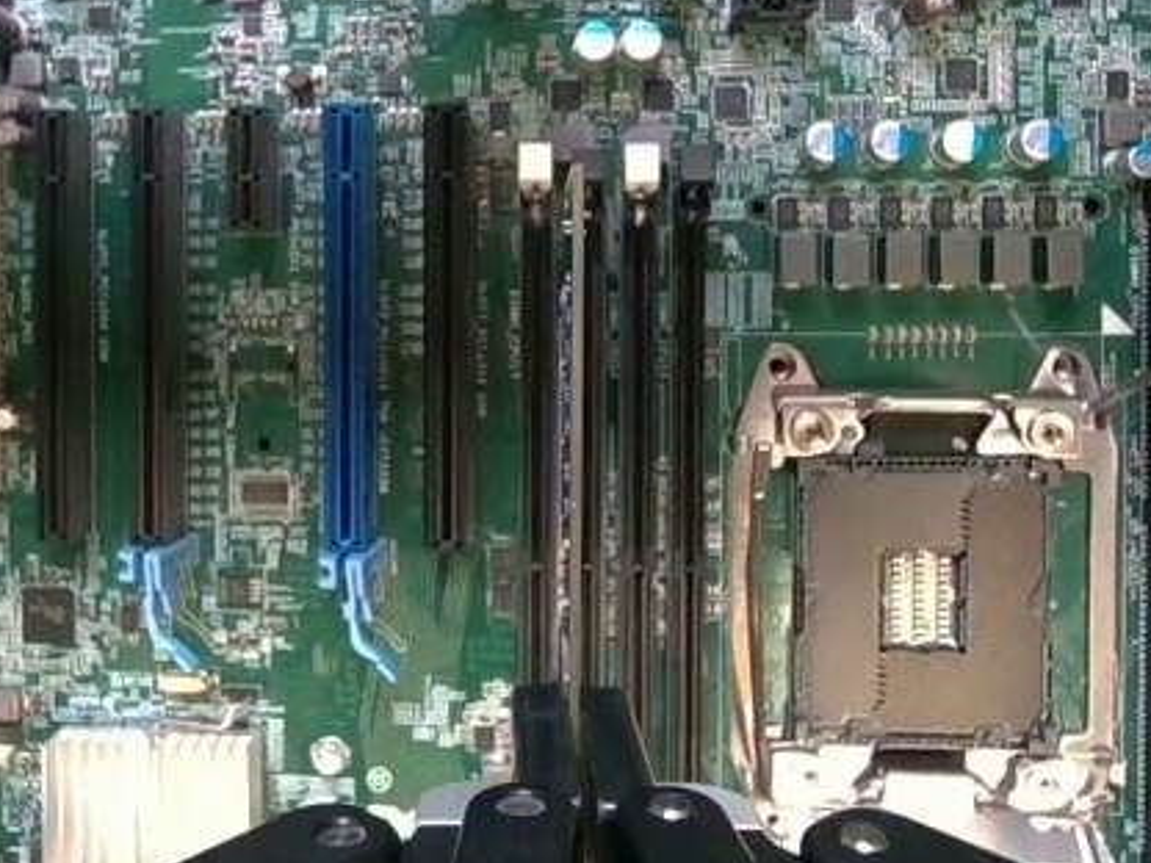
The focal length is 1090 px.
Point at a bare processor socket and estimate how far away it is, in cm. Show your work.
Pixel: (925, 587)
Opposite edges: (729, 604), (1116, 604)
Size in the image = 1116 - 729 = 387 px
Real size: about 7.8 cm
Depth = focal length * real size / size in the image = 1090 * 7.8 / 387 = 22.0 cm
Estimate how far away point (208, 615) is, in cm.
23.3
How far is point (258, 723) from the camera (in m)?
0.232
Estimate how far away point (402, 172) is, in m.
0.229
